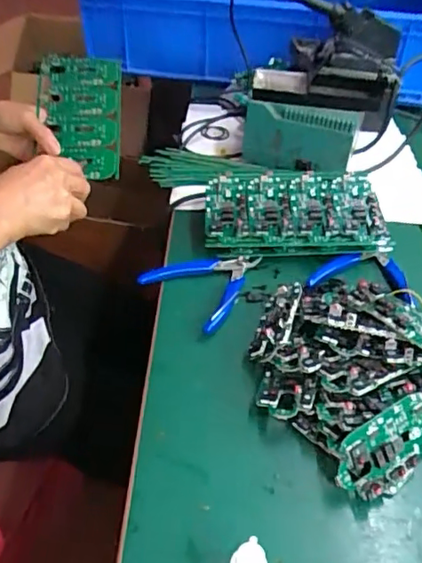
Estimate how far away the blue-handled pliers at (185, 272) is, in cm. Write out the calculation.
Opposite edges: (137, 280), (245, 280)
True size across the view ≈ 11.3 cm
Size in the image = 245 − 137 = 108 px
Focal length ≈ 540 px
Distance from the camera = focal length × true size / size in the image = 540 × 11.3 / 108 = 56.5 cm
